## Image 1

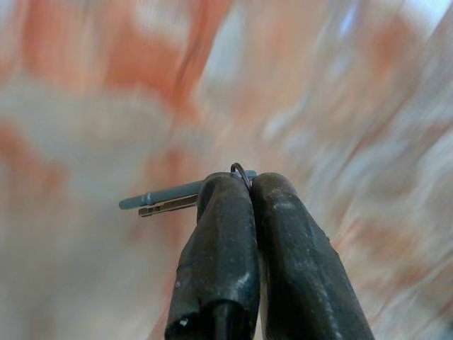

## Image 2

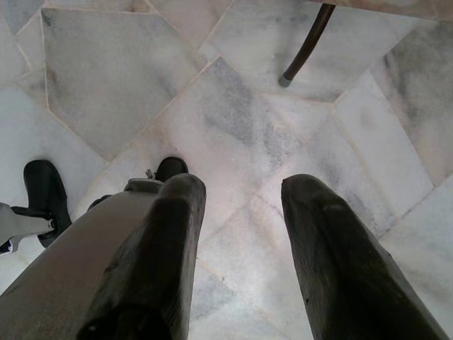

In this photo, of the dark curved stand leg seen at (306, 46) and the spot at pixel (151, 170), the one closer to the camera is the dark curved stand leg seen at (306, 46).
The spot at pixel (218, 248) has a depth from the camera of 0.64 m.
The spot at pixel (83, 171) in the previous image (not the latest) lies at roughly 0.13 m from the camera.
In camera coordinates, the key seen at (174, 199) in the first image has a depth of 0.14 m.
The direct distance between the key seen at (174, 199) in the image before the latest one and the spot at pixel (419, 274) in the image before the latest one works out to 0.45 m.
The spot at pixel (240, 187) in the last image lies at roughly 0.64 m from the camera.
